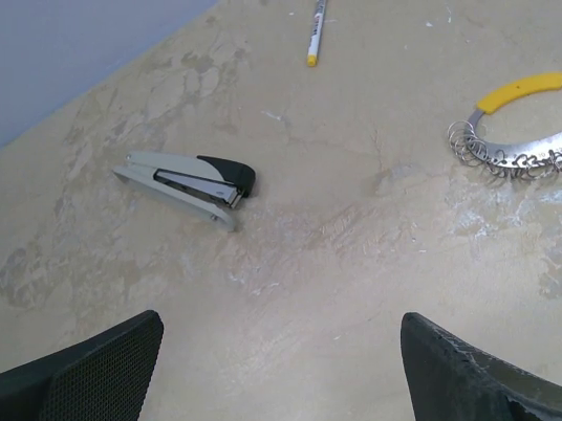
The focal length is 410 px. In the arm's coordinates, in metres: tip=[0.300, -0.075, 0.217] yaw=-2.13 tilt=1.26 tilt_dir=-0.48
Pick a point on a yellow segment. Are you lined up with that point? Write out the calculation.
Yellow segment: pixel (541, 83)
Going straight down, the gripper lands at: (353, 385)
Gap right in the image ≈ 0.192 m
Gap up in the image ≈ 0.262 m
Image right, in the arm's axes = (cos(yaw), sin(yaw)) = (cos(-2.13), sin(-2.13)) = (-0.531, -0.848)
Image up, in the arm's axes = (-sin(yaw), cos(yaw)) = (0.848, -0.531)
Move = gap right × image right + gap up × image up = 0.192 × (-0.531, -0.848) + 0.262 × (0.848, -0.531) = (0.120, -0.302) m
Target = tip + move = (0.300, -0.075) + (0.120, -0.302) = (0.420, -0.377) m
Distance to move = √(0.120² + (-0.302)²) = 0.325 m
Lined up (within 0.02 m)? 0.325 ≥ 0.02, so no
